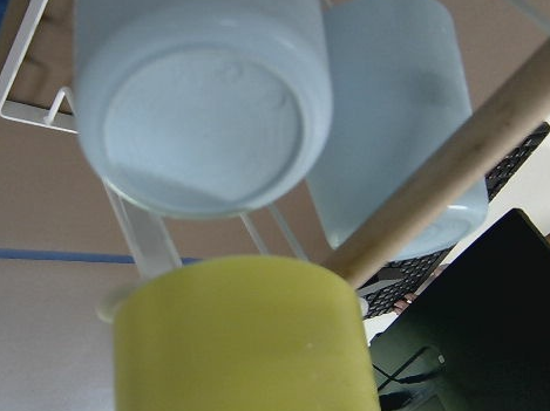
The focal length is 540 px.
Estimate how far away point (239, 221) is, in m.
0.438
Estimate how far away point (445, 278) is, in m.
0.612
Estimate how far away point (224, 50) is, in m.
0.103
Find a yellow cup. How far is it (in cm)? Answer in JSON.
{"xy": [244, 389], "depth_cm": 10.3}
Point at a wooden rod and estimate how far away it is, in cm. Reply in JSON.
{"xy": [461, 153], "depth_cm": 13.7}
